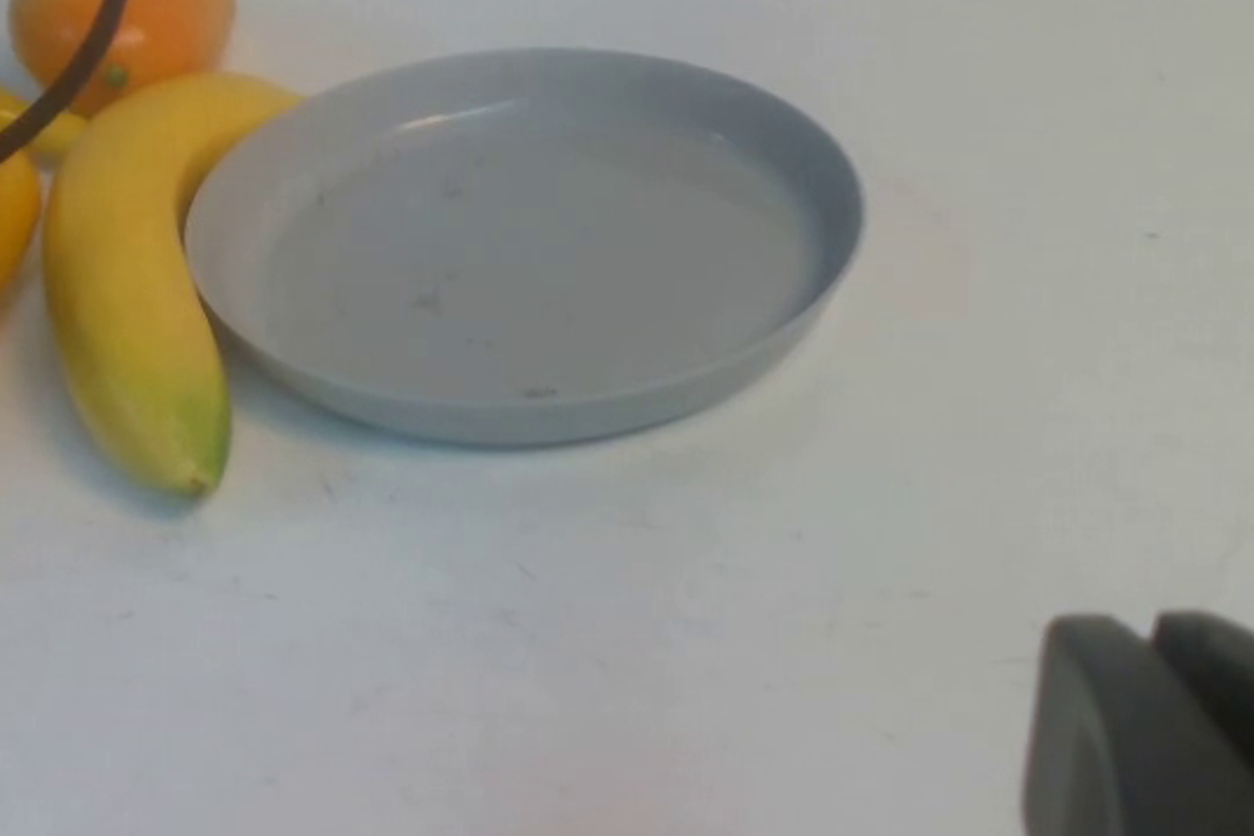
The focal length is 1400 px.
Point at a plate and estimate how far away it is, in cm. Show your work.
Location: (524, 248)
Endpoints: (187, 248), (855, 248)
Apparent size = 855 - 187 = 668 px
Actual size ≈ 16.5 cm
Distance from the camera = focal length * actual size / apparent size = 1400 * 16.5 / 668 = 34.6 cm
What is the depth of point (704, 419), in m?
0.327
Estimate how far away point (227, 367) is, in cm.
34.1
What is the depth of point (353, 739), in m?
0.259
